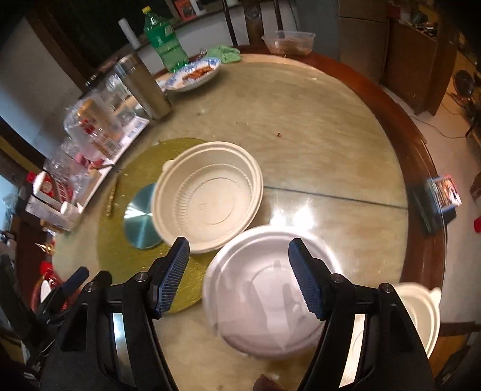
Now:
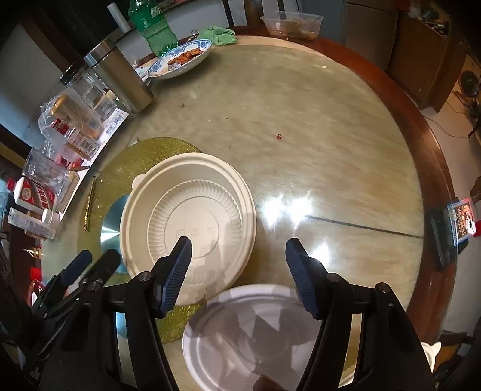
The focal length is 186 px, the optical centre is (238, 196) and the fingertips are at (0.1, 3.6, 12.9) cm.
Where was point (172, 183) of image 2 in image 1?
[196, 167]
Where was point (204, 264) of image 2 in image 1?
[221, 227]
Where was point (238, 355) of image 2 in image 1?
[248, 302]
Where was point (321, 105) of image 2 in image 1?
[313, 109]
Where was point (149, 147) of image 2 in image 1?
[172, 145]
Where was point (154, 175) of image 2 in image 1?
[182, 160]
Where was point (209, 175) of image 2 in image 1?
[228, 159]
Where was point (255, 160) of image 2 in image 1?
[261, 153]
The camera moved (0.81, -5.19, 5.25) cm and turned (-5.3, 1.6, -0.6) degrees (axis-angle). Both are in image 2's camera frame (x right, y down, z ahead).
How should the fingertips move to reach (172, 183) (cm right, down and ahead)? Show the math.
In image 1: (196, 167)
Lens distortion: small
Without the rotation = (196, 167) rotated by (5.3, -1.6, 0.6) degrees = (190, 148)
Parallax in y = 148 - 183 = -35 px
Pixels from centre = 148 - 196 = -48 px
Depth = (focal length * move down - pixels from centre * move ahead) / parallax = (186 * (-5.19) - (-48) * 5.25) / (-35) = (-965.34 - (-252)) / (-35) = -713.34 / (-35) = 20.4 cm
Right of the camera ~ -7.5 cm
Down from the camera ~ -1.5 cm
From the fingertips = (right, down, depth) - fingertips = (-7.5, -1.5, 20.4) - (0.1, 3.6, 12.9) = (-7.6, -5.1, 7.5) cm
Between the fingers? no
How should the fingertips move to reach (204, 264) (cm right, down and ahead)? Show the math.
In image 1: (221, 227)
Lens distortion: small
Without the rotation = (221, 227) rotated by (5.3, -1.6, 0.6) degrees = (216, 209)
Parallax in y = 209 - 264 = -55 px
Pixels from centre = 209 - 196 = 13 px
Depth = (focal length * move down - pixels from centre * move ahead) / parallax = (186 * (-5.19) - 13 * 5.25) / (-55) = (-965.34 - 68.25) / (-55) = -1033.59 / (-55) = 18.8 cm
Right of the camera ~ -3.5 cm
Down from the camera ~ 7.3 cm
From the fingertips = (right, down, depth) - fingertips = (-3.5, 7.3, 18.8) - (0.1, 3.6, 12.9) = (-3.6, 3.7, 5.9) cm
Between the fingers? no
